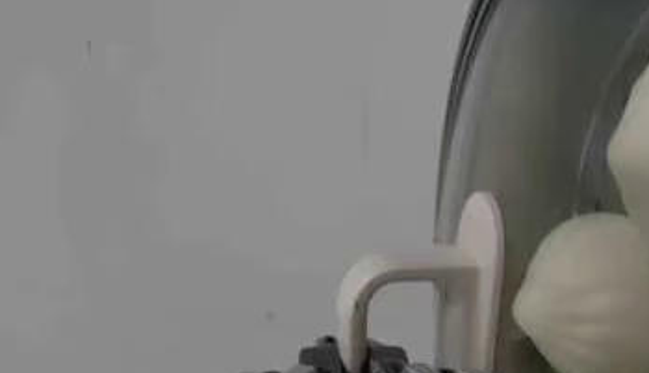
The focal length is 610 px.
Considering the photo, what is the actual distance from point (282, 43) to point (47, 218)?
243 millimetres

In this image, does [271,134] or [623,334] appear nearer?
[623,334]

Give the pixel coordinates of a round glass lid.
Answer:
[555,69]

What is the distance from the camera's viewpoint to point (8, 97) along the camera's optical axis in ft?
1.596

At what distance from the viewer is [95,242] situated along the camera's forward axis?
1.677ft

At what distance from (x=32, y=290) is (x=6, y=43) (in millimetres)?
203

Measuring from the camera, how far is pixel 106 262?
51.4 cm

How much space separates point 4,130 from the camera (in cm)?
49.0

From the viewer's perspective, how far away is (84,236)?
509 millimetres

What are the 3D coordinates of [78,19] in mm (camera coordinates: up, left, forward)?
(129, 192, 478)

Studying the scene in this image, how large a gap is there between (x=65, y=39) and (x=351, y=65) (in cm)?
22.7

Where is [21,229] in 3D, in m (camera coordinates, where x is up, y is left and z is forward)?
(-0.036, 0.254, 0.504)

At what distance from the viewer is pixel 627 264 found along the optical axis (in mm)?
241

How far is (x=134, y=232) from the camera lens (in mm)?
513

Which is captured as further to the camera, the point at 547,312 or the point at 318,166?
the point at 318,166

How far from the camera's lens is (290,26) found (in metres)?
0.495

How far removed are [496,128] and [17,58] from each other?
38.1cm
